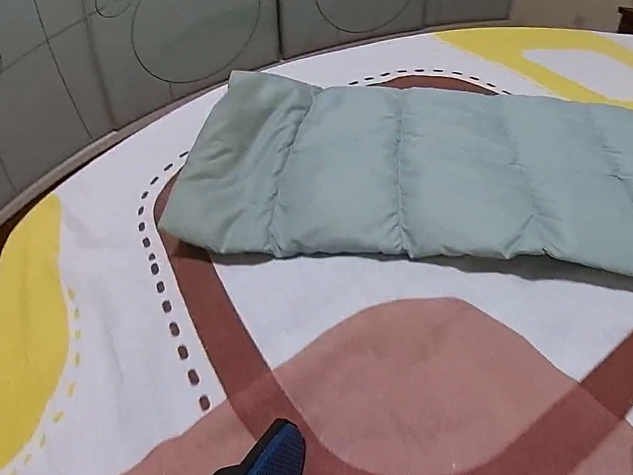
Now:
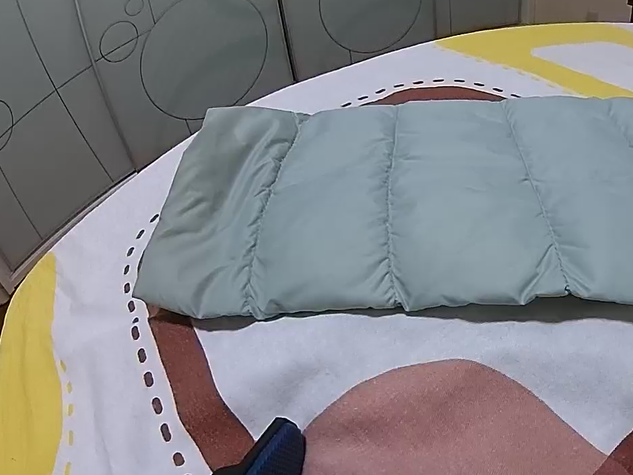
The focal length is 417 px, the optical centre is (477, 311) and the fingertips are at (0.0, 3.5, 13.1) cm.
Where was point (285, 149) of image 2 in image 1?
[302, 116]
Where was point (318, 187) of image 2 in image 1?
[336, 150]
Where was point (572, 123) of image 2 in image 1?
[554, 121]
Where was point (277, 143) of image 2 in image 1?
[296, 109]
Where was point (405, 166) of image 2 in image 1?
[412, 141]
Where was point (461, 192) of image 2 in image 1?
[460, 167]
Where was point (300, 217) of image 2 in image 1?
[319, 173]
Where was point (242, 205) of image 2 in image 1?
[263, 159]
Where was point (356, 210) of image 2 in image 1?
[370, 172]
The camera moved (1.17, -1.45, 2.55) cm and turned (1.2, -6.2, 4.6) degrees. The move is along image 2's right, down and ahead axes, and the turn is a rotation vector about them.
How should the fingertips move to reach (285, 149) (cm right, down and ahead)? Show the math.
In image 1: (302, 116)
Lens distortion: too large to triangulate
Estimated depth ≈ 16.7 cm
Right of the camera ≈ -8.8 cm
Down from the camera ≈ -7.4 cm
Offset = (right, down, depth) - fingertips = (-8.8, -7.4, 16.7) - (0.0, 3.5, 13.1) = (-8.8, -10.9, 3.6) cm
Would closing now pinch that exact spot? no
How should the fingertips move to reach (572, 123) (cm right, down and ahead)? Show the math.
In image 1: (554, 121)
Lens distortion: too large to triangulate
Estimated depth ≈ 18.0 cm
Right of the camera ≈ 4.5 cm
Down from the camera ≈ -8.9 cm
Offset = (right, down, depth) - fingertips = (4.5, -8.9, 18.0) - (0.0, 3.5, 13.1) = (4.5, -12.4, 4.9) cm
Would closing now pinch that exact spot? no
